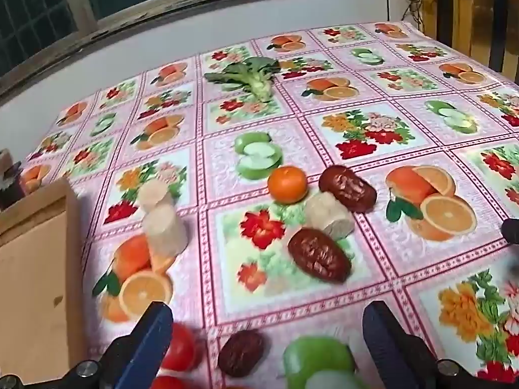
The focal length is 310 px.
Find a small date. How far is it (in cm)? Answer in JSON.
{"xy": [311, 249], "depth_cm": 19.6}
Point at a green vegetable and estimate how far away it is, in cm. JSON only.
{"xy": [253, 73], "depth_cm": 44.1}
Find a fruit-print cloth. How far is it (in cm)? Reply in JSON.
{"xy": [375, 97], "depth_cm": 36.6}
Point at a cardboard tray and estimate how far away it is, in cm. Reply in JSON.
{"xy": [8, 315], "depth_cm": 21.9}
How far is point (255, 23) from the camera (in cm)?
115.0
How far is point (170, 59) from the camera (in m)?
1.19
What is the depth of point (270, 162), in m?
0.31
